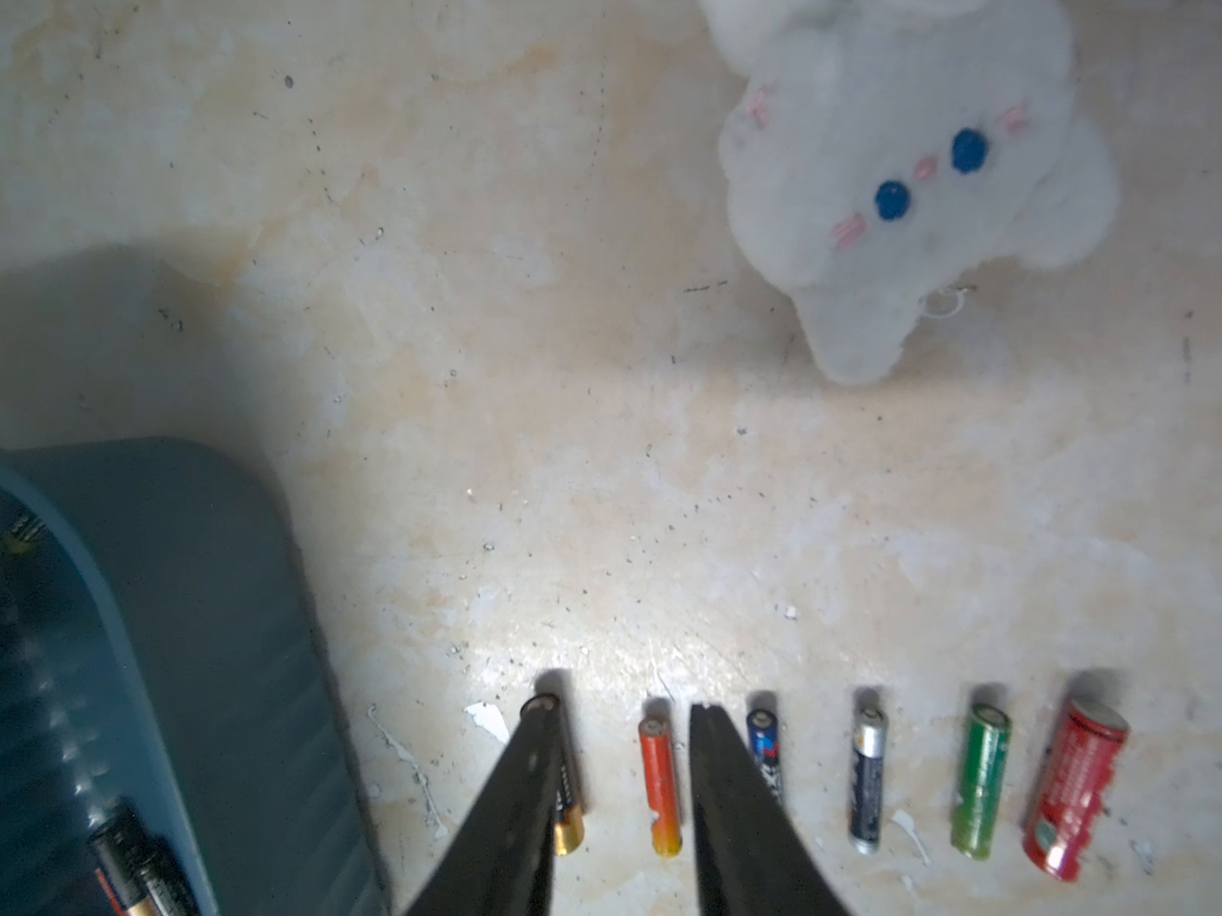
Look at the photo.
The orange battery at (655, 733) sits 171 mm from the camera.
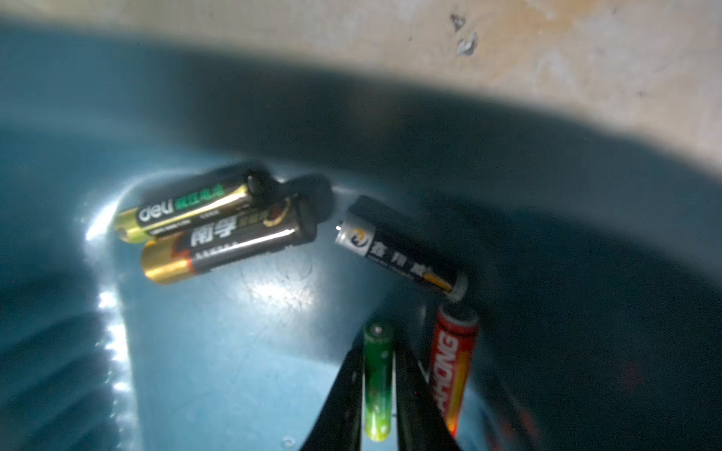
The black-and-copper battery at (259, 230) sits 69 mm from the camera.
